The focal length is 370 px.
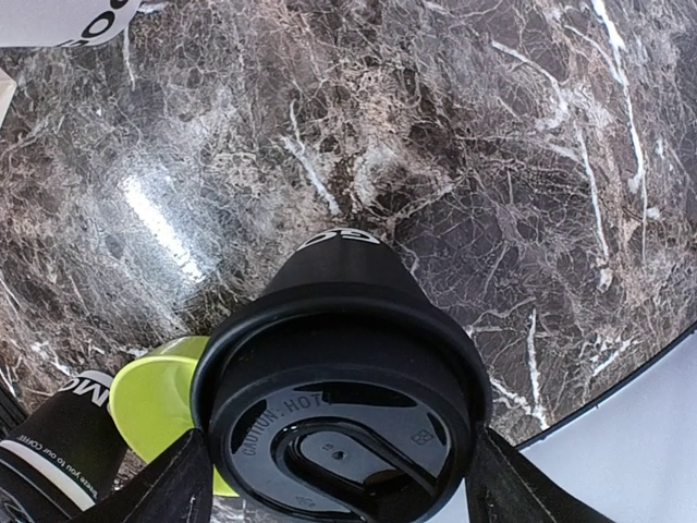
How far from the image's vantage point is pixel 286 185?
18.4 centimetres

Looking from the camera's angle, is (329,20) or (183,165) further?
(183,165)

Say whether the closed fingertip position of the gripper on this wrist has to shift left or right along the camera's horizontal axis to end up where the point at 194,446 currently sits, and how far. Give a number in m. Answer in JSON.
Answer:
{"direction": "left", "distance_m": 0.036}

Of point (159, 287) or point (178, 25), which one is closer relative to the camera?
point (178, 25)

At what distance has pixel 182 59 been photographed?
0.161 metres

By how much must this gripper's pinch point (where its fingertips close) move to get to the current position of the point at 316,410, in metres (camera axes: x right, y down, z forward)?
(-0.006, -0.017, -0.011)

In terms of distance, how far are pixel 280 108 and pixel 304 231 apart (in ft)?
0.211

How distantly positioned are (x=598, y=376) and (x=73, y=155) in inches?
15.31

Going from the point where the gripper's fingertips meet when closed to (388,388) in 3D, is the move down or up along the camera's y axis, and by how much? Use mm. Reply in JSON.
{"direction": "up", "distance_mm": 25}

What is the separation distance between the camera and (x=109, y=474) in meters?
0.183

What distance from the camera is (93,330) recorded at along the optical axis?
0.220 m

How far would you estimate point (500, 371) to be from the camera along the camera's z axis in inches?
8.78

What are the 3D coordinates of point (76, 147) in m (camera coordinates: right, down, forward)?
(-0.155, -0.068, 0.176)

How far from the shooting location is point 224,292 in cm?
20.6

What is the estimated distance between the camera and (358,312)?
8.4cm

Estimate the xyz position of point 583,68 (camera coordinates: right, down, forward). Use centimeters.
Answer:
(13.4, -10.6, 15.5)

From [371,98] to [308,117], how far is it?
3.2 centimetres

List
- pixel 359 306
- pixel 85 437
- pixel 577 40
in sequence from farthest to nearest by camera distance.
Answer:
pixel 85 437 > pixel 577 40 > pixel 359 306

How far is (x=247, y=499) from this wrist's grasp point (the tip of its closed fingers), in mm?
33

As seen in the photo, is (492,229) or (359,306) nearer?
(359,306)

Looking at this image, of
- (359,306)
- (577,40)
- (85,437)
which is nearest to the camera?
(359,306)

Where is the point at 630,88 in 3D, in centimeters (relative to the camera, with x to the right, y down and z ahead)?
(17.1, -10.2, 15.6)

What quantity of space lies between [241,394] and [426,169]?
0.469ft

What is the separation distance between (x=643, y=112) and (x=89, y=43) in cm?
31.7

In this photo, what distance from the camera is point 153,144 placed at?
177 millimetres

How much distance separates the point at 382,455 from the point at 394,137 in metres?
0.142

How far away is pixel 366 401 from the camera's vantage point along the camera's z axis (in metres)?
0.082
